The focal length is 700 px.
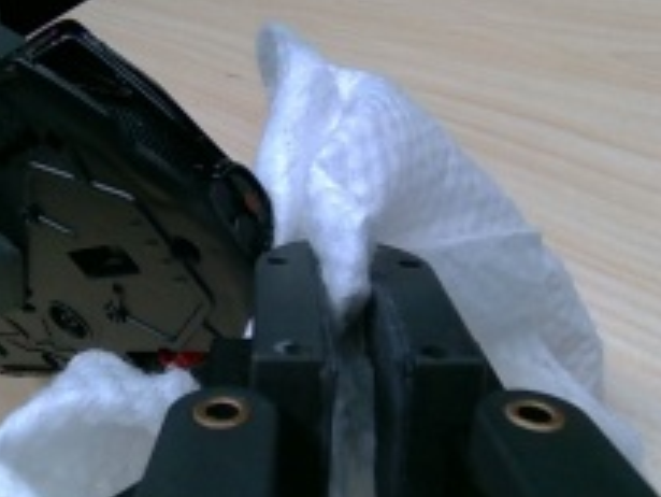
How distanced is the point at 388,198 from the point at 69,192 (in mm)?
56

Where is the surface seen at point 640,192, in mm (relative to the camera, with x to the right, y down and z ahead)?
(98, -18, 234)

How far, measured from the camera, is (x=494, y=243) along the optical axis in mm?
128

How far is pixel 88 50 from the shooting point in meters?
0.108

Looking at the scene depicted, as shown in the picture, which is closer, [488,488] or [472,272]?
[488,488]

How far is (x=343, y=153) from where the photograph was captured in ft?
0.363

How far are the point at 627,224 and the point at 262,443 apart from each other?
191 mm

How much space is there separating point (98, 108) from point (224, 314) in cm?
4.6

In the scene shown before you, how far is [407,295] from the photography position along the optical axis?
89mm

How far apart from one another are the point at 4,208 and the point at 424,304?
8.4 cm

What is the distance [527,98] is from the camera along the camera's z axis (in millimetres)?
287

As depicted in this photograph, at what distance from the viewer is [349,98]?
12.5 cm

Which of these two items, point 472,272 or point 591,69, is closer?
point 472,272

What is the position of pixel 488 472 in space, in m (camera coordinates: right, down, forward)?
(0.014, 0.021, 0.066)

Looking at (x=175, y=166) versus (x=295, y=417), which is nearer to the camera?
(x=295, y=417)

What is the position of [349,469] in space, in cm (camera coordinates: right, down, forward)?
(0.2, 2.9, 9.1)

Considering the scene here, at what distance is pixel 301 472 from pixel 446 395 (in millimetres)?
17

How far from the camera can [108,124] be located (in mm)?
108

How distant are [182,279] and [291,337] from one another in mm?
55

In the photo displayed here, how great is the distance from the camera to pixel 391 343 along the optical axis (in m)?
0.082

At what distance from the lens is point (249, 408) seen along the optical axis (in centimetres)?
6.8

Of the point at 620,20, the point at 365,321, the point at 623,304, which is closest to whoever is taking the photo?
the point at 365,321

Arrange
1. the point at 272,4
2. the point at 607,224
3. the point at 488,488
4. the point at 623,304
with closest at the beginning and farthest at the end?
the point at 488,488
the point at 623,304
the point at 607,224
the point at 272,4
